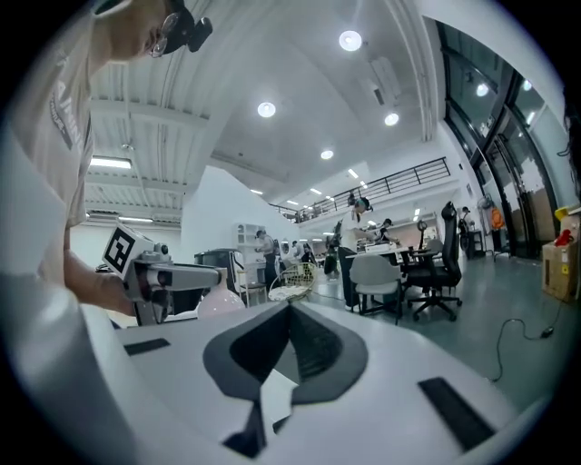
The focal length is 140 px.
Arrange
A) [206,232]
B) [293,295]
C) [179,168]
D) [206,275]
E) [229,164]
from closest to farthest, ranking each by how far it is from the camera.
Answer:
[206,275], [293,295], [179,168], [206,232], [229,164]

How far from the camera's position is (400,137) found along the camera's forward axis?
4.017m

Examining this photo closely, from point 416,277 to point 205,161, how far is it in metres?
3.098

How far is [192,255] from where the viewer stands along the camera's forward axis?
7.054 feet

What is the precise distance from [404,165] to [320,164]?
3707mm

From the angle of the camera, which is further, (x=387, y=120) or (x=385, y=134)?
(x=385, y=134)

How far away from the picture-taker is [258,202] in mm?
4310

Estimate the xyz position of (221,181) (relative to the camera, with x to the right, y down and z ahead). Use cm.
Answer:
(-202.7, -147.9, 349.8)

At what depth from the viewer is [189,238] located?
7.153 ft

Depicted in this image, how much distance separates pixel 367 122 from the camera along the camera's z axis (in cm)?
388.9

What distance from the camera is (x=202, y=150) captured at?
1.523 m

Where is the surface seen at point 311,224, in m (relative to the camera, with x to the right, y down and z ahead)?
(0.879, -0.391, 6.224)

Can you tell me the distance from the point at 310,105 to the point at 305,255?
16.027 feet

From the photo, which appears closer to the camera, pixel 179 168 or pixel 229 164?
pixel 179 168

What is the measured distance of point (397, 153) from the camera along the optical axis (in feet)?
14.325

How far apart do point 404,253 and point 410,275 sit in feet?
2.193

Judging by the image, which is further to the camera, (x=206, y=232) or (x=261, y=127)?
(x=261, y=127)

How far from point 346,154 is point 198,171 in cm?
606.4

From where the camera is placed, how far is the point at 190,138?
148.2 cm

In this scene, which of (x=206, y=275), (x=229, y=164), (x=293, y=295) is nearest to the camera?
(x=206, y=275)

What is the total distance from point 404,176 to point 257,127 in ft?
19.109

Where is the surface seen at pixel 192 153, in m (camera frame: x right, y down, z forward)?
(-1.600, -1.290, 1.732)

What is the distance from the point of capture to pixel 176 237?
13.577 feet
